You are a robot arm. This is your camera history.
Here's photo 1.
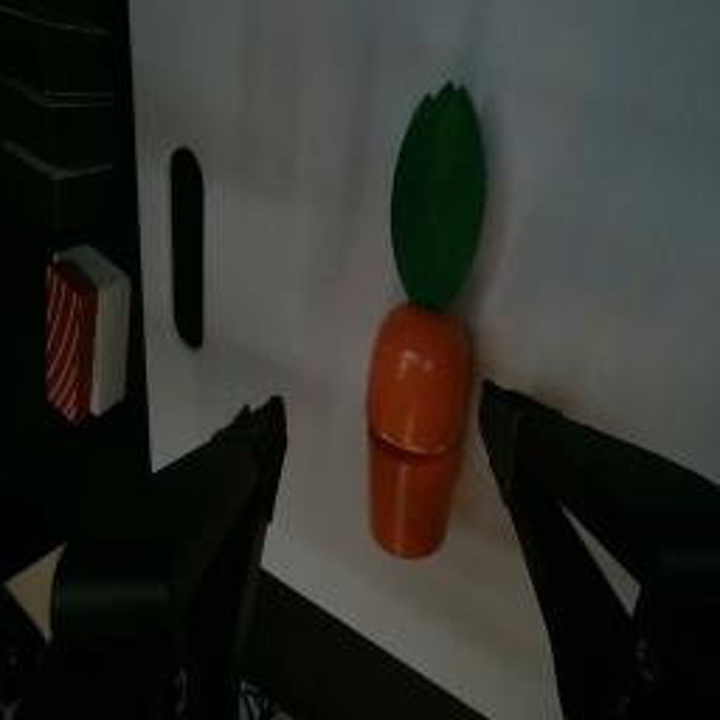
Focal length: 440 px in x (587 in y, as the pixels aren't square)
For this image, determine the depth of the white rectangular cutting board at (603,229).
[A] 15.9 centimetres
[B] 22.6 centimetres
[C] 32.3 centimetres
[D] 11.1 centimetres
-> A
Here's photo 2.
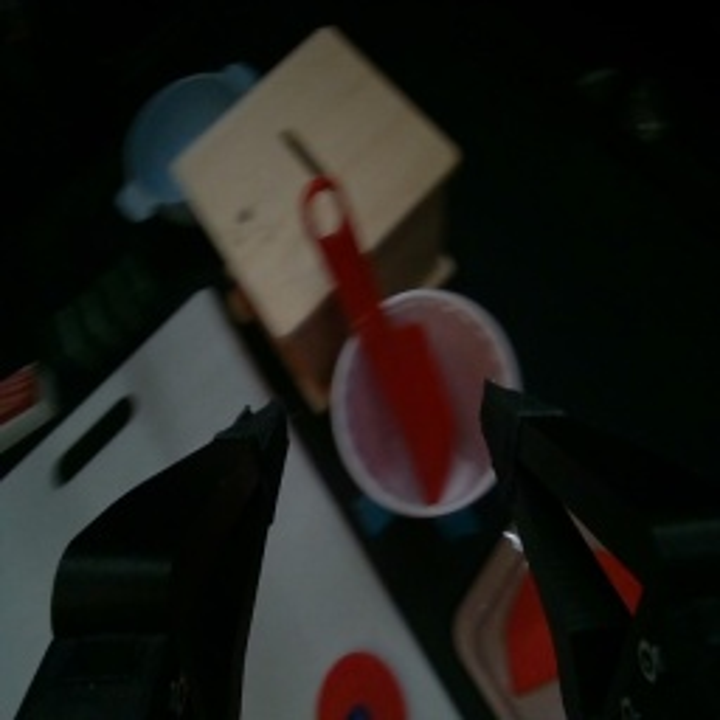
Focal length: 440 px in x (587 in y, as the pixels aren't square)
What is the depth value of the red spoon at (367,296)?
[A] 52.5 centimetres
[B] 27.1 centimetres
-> B
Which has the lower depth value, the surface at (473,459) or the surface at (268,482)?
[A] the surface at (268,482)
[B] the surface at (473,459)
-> A
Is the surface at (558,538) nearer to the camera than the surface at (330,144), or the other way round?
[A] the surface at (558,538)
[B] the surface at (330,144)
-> A
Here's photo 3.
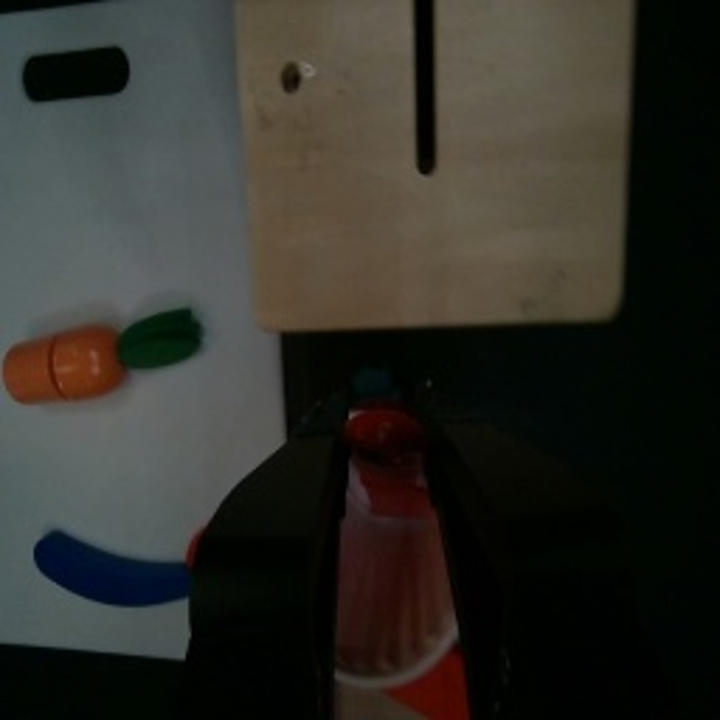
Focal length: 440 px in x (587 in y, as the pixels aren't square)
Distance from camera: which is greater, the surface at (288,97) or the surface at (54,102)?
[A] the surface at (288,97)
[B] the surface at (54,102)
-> B
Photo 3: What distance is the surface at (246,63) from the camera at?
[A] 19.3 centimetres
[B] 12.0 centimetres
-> A
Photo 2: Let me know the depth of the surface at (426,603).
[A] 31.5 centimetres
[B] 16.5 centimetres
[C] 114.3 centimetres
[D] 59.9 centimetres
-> A
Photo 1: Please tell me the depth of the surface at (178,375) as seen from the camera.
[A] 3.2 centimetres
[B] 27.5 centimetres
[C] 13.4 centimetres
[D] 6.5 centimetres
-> B
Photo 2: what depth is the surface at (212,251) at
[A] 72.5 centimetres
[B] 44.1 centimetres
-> B
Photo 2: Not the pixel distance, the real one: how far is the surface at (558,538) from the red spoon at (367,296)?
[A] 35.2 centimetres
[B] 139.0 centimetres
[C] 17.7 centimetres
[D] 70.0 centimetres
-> C
